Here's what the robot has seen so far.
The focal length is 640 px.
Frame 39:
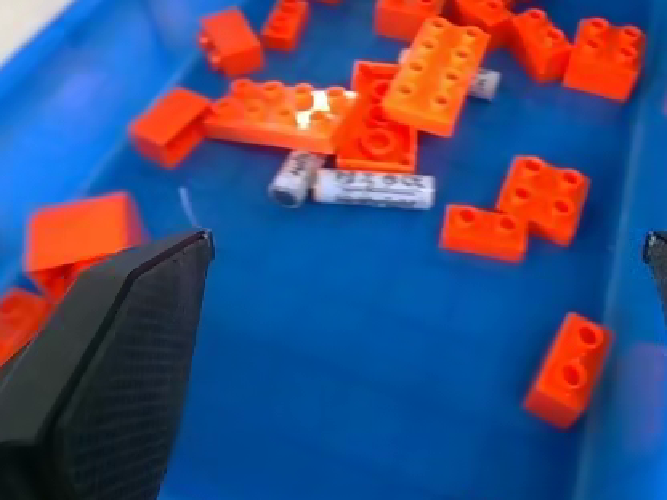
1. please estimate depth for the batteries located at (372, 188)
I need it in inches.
The batteries located at (372, 188) appear at a camera distance of 9.5 inches.
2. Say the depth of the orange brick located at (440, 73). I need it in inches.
Relative to the camera, the orange brick located at (440, 73) sits at a depth of 10.2 inches.
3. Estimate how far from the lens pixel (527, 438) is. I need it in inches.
The camera is separated from pixel (527, 438) by 7.8 inches.
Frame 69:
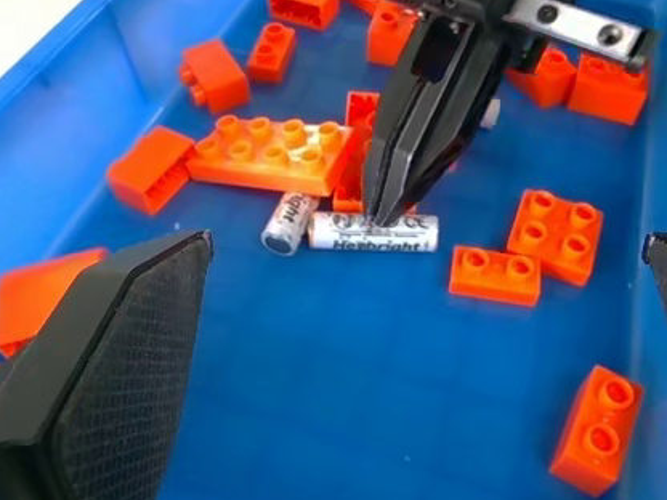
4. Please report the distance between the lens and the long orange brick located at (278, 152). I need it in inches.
In camera coordinates, the long orange brick located at (278, 152) has a depth of 9.3 inches.
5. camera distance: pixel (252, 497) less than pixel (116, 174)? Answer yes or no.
yes
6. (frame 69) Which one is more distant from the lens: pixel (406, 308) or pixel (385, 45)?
Comparing pixel (385, 45) and pixel (406, 308), the more distant object is pixel (385, 45).
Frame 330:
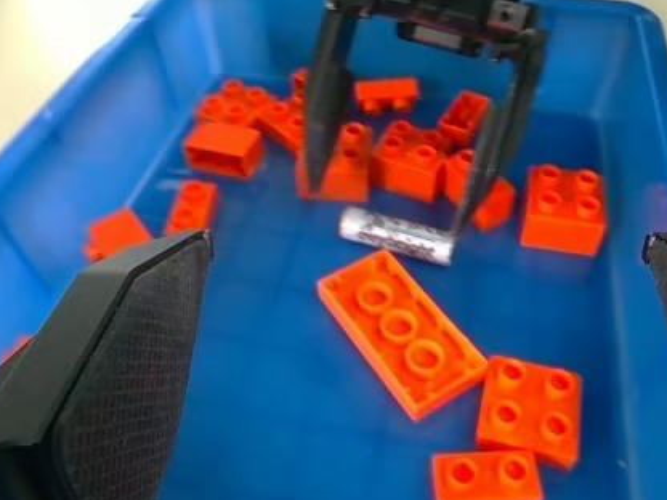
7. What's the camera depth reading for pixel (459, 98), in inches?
The distance from the camera to pixel (459, 98) is 11.7 inches.
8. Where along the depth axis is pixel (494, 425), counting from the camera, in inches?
The camera's distance to pixel (494, 425) comes out to 7.6 inches.
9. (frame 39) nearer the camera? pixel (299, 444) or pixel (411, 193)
For pixel (299, 444) versus pixel (411, 193), closer to the camera is pixel (299, 444).
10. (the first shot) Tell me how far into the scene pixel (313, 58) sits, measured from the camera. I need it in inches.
Along the camera's viewing axis, pixel (313, 58) is 11.7 inches out.
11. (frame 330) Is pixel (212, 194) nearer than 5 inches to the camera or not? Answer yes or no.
no
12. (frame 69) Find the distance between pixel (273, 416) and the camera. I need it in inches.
The camera's distance to pixel (273, 416) comes out to 7.9 inches.
